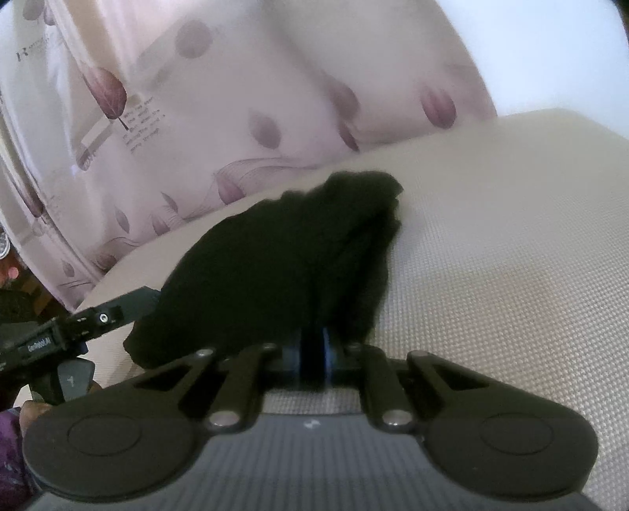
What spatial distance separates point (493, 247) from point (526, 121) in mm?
305

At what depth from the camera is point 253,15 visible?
0.358 m

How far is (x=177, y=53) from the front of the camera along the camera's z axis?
16.31 inches

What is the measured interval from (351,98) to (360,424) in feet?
1.503

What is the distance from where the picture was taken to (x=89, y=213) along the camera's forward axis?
0.698 m

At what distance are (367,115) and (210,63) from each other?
0.303 metres

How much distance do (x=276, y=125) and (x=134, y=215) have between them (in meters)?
0.491

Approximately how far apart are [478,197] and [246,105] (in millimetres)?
427

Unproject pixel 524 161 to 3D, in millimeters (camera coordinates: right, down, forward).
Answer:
(233, -111, 244)

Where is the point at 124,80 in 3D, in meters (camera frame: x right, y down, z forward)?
(-0.381, -0.375, 0.427)

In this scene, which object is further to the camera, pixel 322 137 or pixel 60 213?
pixel 60 213

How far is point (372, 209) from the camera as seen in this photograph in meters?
0.211

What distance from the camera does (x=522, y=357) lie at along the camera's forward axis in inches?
4.60

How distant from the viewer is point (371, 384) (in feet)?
0.239

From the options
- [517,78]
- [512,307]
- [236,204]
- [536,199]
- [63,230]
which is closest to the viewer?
[512,307]

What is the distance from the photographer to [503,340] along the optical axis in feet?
0.431

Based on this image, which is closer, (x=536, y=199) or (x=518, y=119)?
(x=536, y=199)

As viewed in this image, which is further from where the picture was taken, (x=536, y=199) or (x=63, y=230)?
(x=63, y=230)

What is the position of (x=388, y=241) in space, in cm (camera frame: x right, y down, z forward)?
(5.7, -1.6, 21.2)

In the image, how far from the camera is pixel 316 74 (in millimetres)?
414

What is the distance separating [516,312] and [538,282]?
28 millimetres

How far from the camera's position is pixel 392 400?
6.4 centimetres

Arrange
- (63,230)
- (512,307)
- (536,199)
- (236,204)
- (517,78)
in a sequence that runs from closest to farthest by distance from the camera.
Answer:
1. (512,307)
2. (536,199)
3. (517,78)
4. (236,204)
5. (63,230)
